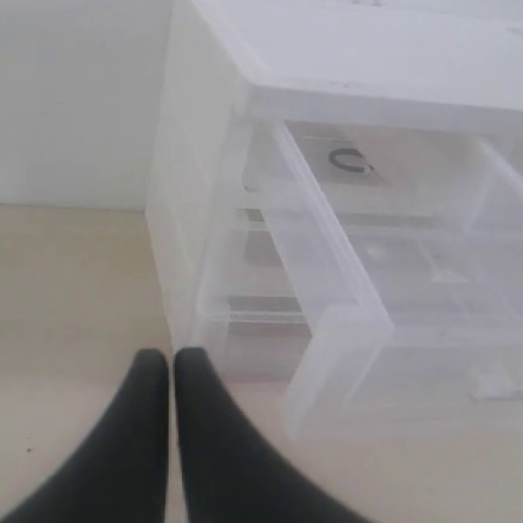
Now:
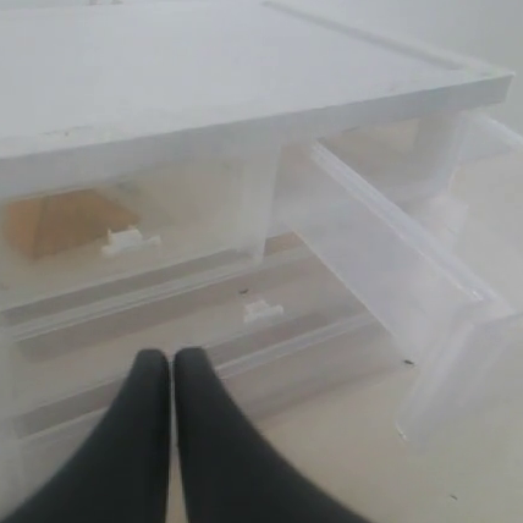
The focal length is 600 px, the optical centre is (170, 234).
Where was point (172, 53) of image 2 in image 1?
[426, 51]
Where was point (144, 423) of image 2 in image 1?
on the gripper
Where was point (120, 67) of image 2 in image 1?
[382, 52]
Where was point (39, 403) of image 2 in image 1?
[251, 291]
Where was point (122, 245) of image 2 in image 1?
[355, 184]
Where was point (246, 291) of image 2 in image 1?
[438, 257]
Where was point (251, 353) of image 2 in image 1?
[423, 315]
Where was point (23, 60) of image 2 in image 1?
[306, 33]
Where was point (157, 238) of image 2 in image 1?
[381, 188]
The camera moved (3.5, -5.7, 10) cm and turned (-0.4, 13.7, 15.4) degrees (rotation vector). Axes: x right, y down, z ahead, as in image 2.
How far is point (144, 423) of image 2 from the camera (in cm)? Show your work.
Same point in image 1: it moves with the camera, so can't triangulate
Depth by eye ≈ 8.7 cm
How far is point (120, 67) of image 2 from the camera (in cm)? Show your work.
Same point in image 1: (382, 52)
Lens distortion: small
Corrected for the turn = (382, 52) rotated by (0.4, -13.7, -15.4) degrees = (179, 26)
Disparity in x = 179 - 120 = 59 px
Pixels from centre = 179 - 170 = 9 px
Depth = (focal length * move right - pixels from centre * move ahead) / disparity = (600 * 3.5 - 9 * 10) / 59 = (2100 - 90) / 59 = 2010 / 59 = 34.1 cm
